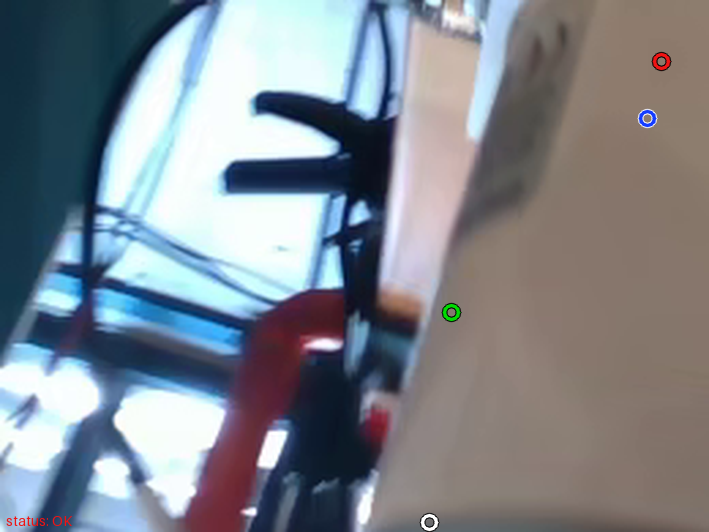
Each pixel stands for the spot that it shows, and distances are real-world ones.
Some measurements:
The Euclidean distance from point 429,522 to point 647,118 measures 5.1 centimetres.
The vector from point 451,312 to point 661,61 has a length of 3.9 centimetres.
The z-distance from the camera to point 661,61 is 19.0 centimetres.
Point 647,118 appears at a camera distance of 18.7 centimetres.
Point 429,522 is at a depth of 18.1 centimetres.
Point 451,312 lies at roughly 19.9 centimetres from the camera.
